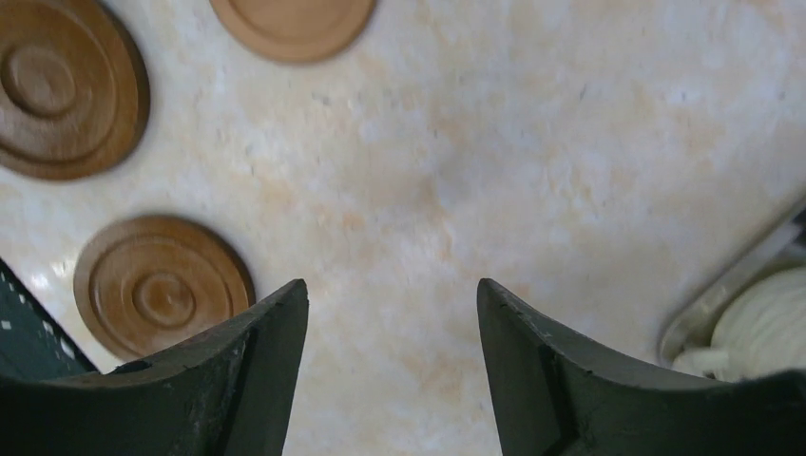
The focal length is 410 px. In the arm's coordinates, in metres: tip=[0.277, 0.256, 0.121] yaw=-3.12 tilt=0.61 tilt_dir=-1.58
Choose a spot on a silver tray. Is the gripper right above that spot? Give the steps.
Silver tray: at (777, 254)
Going straight down, the gripper lands at: (392, 220)
Error right in the picture ≈ 0.236 m
Error up in the picture ≈ -0.018 m
Picture right, in the arm's axes = (cos(yaw), sin(yaw)) = (cos(-3.12), sin(-3.12)) = (-1.000, -0.022)
Picture up, in the arm's axes = (-sin(yaw), cos(yaw)) = (0.022, -1.000)
Move = error right × picture right + error up × picture up = 0.236 × (-1.000, -0.022) + (-0.018) × (0.022, -1.000) = (-0.236, 0.013) m
New position = tip + move = (0.277, 0.256) + (-0.236, 0.013) = (0.041, 0.269) m
Length of the move = √((-0.236)² + 0.013²) = 0.236 m
Lined up (within 0.02 m)? 0.236 ≥ 0.02, so no
